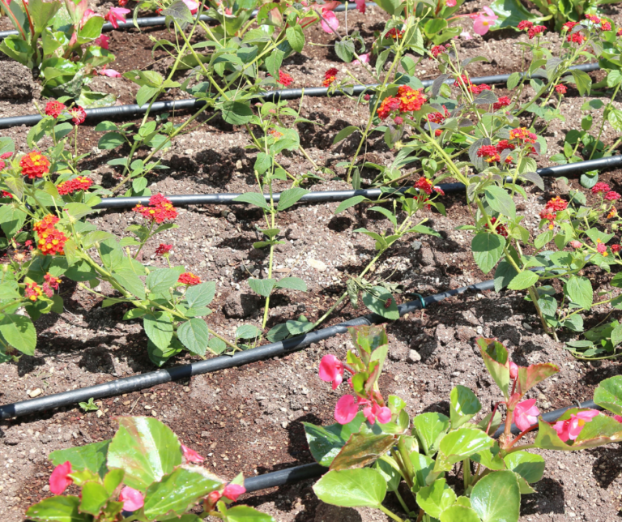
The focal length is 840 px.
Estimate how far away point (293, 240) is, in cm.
129.8
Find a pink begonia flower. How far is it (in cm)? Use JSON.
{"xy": [573, 425], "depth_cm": 85.8}
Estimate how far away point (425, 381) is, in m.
1.10
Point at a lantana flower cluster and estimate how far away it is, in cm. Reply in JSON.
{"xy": [157, 209], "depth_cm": 102.0}
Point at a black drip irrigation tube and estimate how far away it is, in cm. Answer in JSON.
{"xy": [319, 468], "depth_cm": 97.5}
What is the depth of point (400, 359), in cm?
112.7
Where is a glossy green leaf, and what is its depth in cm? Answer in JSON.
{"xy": [179, 491], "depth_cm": 80.1}
